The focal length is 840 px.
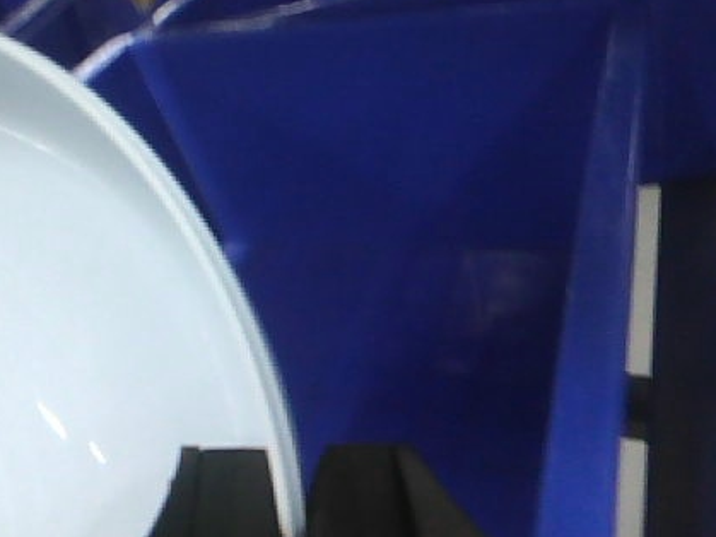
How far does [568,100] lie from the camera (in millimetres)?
525

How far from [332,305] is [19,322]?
0.422 meters

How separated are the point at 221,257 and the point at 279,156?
484 millimetres

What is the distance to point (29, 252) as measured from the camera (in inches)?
6.25

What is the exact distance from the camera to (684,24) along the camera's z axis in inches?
20.72

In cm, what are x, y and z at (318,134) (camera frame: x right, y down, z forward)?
(-2.7, -9.3, 58.2)

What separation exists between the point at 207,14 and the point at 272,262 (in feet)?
0.757

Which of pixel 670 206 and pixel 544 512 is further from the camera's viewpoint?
pixel 670 206

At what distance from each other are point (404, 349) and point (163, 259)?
0.392 metres

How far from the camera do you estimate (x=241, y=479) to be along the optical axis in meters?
0.108

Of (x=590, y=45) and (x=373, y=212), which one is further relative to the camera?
(x=373, y=212)

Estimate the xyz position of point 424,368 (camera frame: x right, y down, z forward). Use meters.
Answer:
(0.040, 0.060, 0.515)

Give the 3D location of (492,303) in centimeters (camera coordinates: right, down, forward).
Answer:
(8.6, 2.2, 55.1)

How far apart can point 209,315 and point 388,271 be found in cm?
45.5

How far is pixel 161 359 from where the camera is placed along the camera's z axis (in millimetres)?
150

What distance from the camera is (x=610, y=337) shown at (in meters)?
0.269

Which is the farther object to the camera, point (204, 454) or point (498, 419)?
point (498, 419)

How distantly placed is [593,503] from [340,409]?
28.7 centimetres

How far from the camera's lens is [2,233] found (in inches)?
6.30

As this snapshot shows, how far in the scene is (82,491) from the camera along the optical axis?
0.509 ft

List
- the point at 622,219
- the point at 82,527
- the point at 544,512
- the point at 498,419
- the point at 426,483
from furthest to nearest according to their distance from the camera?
the point at 498,419 → the point at 622,219 → the point at 544,512 → the point at 82,527 → the point at 426,483

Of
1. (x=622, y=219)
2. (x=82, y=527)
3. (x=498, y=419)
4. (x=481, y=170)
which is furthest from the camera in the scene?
(x=481, y=170)

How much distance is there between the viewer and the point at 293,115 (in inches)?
22.75
